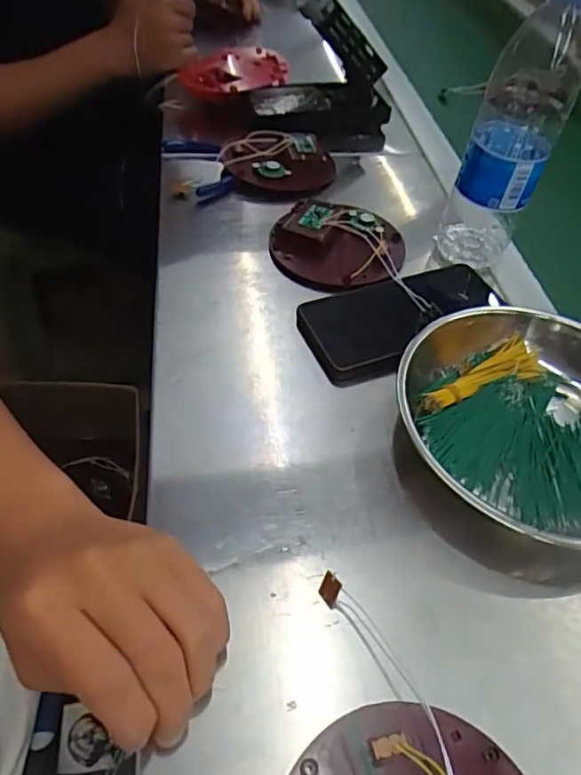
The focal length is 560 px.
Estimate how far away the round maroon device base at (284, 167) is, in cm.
58.4
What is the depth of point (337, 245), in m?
0.48
